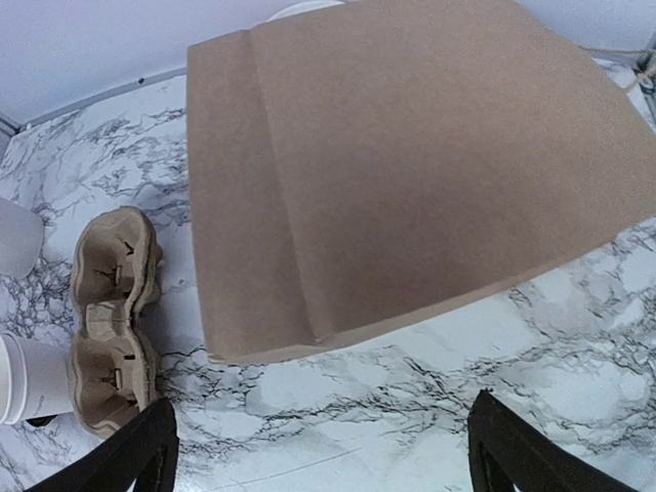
1. Which side of the fingers is the lidless white cup at (33,366) on, and how far over?
Left 25.0 cm.
2. Which side of the fingers is the brown paper bag at (400,159) on, and how far over?
Right 4.3 cm.
3. Which side of the fingers is the brown pulp cup carrier at (115,361) on, and how far over?
Left 20.5 cm.
4. Along the direction of approach, how far does the brown pulp cup carrier at (115,361) lie ahead of the tips?
15.9 cm.
5. How far in the gripper's pointing direction does the lidless white cup at (33,366) lie beyond the fingertips?
9.5 cm.
